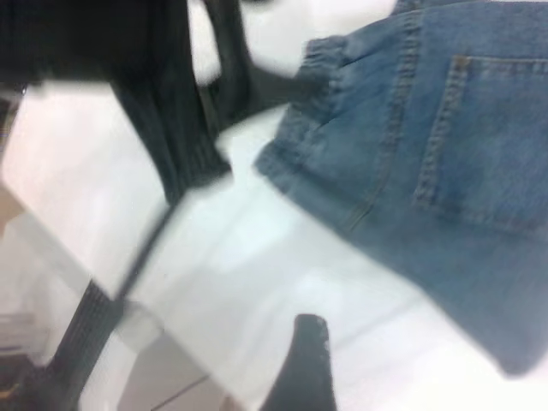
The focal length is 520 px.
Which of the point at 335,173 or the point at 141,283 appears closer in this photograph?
the point at 335,173

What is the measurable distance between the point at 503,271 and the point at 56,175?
2.387 ft

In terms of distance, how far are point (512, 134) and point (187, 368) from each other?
1.442ft

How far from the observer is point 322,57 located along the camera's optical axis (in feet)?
1.644

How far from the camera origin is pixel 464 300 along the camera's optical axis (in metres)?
0.411

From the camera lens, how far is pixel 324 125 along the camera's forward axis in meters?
0.495

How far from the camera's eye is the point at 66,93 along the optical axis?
2.883 feet

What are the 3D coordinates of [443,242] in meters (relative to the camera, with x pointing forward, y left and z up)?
(0.422, -0.140, -0.026)

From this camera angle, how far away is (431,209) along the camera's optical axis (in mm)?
429

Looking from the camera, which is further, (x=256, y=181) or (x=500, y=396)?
(x=256, y=181)

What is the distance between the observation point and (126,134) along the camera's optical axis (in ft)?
2.483

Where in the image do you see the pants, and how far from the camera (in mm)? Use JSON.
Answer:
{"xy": [429, 170], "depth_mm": 432}

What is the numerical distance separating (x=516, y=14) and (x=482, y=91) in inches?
2.37

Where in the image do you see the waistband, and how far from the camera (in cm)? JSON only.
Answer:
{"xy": [316, 68], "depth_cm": 50.5}

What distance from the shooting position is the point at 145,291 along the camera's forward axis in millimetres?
691

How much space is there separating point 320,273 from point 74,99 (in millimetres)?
559

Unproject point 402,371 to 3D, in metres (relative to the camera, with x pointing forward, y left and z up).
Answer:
(0.456, -0.116, -0.140)

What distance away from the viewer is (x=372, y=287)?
481 millimetres

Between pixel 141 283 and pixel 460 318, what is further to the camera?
pixel 141 283
